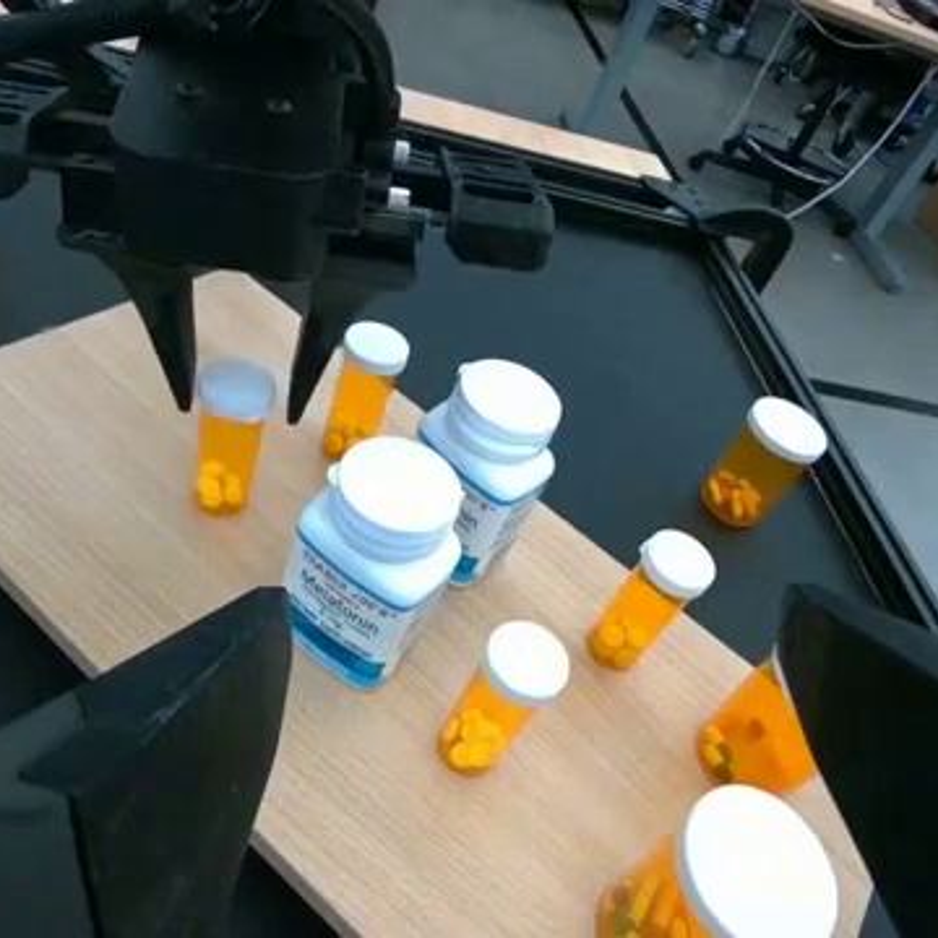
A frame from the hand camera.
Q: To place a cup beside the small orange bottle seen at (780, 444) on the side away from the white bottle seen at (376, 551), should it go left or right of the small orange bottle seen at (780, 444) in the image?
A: right
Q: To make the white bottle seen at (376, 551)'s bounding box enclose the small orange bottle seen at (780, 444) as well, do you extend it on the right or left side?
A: right
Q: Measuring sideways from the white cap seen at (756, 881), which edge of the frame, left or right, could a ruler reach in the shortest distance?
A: right
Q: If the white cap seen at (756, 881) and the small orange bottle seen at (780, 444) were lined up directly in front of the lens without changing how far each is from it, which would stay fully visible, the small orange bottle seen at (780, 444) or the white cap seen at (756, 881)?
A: the white cap
